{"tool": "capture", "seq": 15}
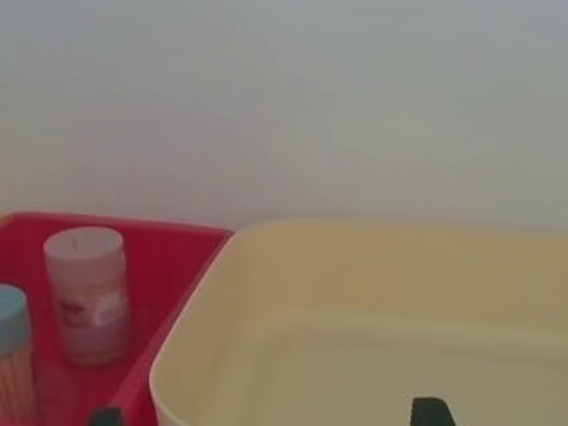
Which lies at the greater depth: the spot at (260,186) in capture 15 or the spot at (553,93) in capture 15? The spot at (260,186) in capture 15 is the more distant one.
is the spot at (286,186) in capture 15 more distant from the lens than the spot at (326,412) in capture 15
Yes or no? yes
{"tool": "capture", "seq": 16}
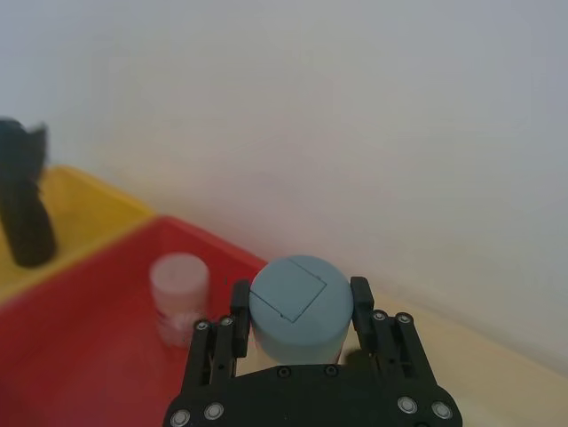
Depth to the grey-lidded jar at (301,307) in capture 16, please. Looks like 6.2 inches.
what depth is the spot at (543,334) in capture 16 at Estimated at 13.0 inches.
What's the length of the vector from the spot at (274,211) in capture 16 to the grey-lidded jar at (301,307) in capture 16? Estimated: 11.2 inches.
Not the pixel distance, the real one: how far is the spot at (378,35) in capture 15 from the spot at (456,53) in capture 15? I get 2.1 inches.
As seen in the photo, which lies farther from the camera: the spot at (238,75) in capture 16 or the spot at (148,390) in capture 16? The spot at (238,75) in capture 16 is further.
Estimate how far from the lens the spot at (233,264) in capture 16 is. 15.3 inches.
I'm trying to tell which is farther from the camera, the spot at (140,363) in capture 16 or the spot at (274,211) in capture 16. The spot at (274,211) in capture 16, it's more distant.
